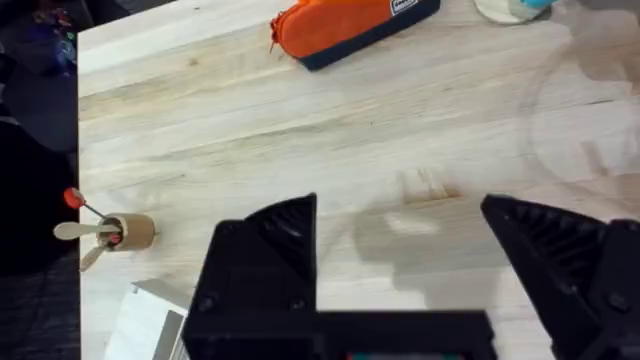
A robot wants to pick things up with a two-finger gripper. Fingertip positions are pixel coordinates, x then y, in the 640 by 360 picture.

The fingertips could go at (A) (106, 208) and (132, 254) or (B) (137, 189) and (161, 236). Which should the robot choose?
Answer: A

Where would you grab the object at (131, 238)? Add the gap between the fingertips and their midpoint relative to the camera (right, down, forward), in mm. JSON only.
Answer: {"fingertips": [[106, 208], [129, 256]], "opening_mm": 88, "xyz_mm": [-306, 74, 558]}

